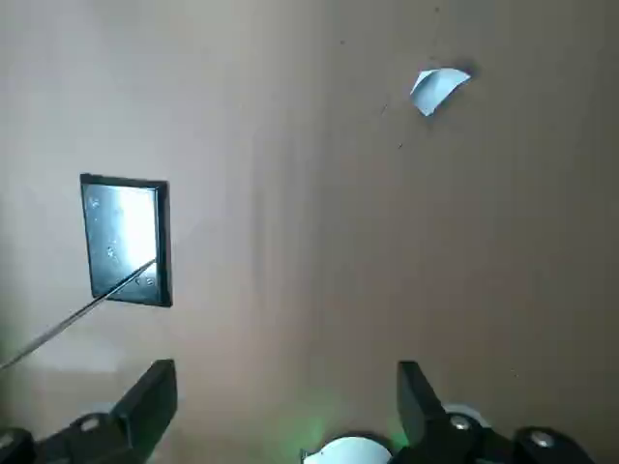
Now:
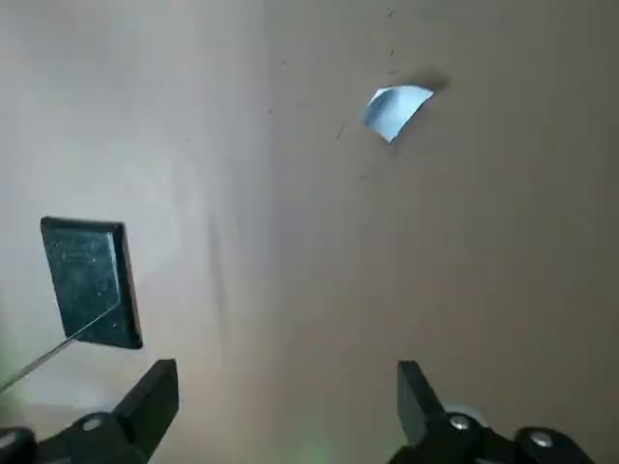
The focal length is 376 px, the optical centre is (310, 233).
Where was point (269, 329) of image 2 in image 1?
[300, 287]
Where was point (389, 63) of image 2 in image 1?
[432, 49]
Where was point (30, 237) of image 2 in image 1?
[64, 193]
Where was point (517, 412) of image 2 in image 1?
[514, 360]
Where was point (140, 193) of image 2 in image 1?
[188, 154]
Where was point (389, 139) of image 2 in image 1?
[426, 115]
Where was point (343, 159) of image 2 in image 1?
[385, 130]
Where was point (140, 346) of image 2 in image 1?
[170, 305]
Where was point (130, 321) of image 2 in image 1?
[162, 278]
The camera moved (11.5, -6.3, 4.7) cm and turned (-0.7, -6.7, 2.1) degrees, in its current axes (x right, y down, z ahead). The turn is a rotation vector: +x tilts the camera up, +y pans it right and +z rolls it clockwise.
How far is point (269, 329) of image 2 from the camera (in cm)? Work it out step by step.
In image 1: (300, 287)
Lens distortion: small
Corrected for the turn = (300, 287) rotated by (0.7, 6.7, -2.1) degrees = (346, 282)
Disparity in x = 346 - 269 = 77 px
Pixels from centre = 346 - 310 = 36 px
Depth = (focal length * move right - pixels from centre * move ahead) / disparity = (376 * 11.5 - 36 * 4.7) / 77 = (4324 - 169.2) / 77 = 4154.8 / 77 = 54.0 cm
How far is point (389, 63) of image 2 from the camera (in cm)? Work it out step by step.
In image 1: (432, 49)
Lens distortion: small
Corrected for the turn = (432, 49) rotated by (0.7, 6.7, -2.1) degrees = (476, 29)
Disparity in x = 476 - 389 = 87 px
Pixels from centre = 476 - 310 = 166 px
Depth = (focal length * move right - pixels from centre * move ahead) / disparity = (376 * 11.5 - 166 * 4.7) / 87 = (4324 - 780.2) / 87 = 3543.8 / 87 = 40.7 cm
